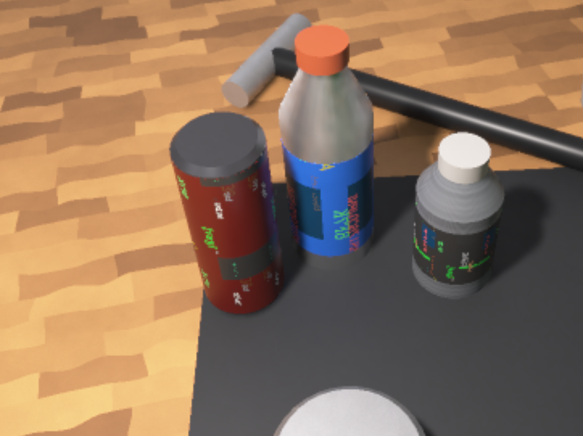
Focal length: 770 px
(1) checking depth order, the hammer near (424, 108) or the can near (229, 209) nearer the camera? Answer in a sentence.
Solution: Comparing the hammer near (424, 108) with the can near (229, 209), the nearer to the camera is the can.
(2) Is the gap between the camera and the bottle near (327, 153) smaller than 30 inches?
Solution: yes
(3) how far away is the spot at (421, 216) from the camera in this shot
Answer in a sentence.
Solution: The spot at (421, 216) has a depth from the camera of 18.3 inches.
